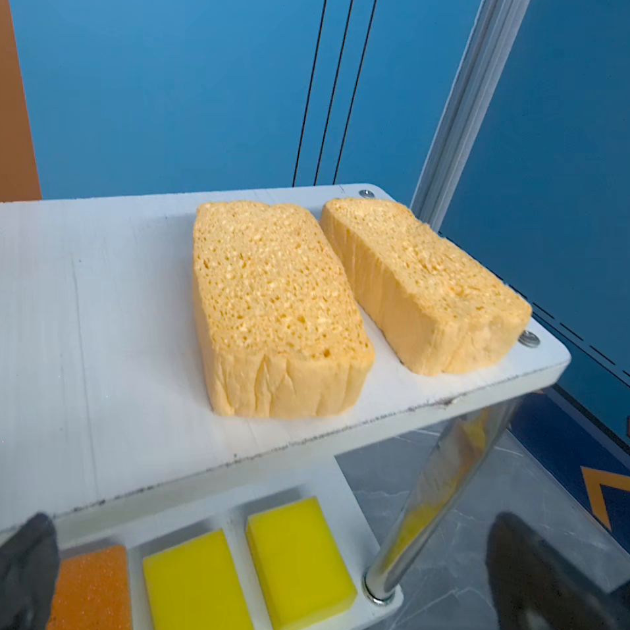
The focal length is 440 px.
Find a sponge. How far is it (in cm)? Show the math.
Location: (305, 581)
Endpoints: (259, 578), (339, 554)
Size in the image = sqrt((339 - 259)**2 + (578 - 554)**2) = 84 px
Actual size ~ 7.3 cm
Depth = focal length * actual size / size in the image = 440 * 7.3 / 84 = 38.2 cm
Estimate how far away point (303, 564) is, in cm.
38.0
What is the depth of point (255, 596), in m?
0.382
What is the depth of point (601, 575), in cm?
51.0
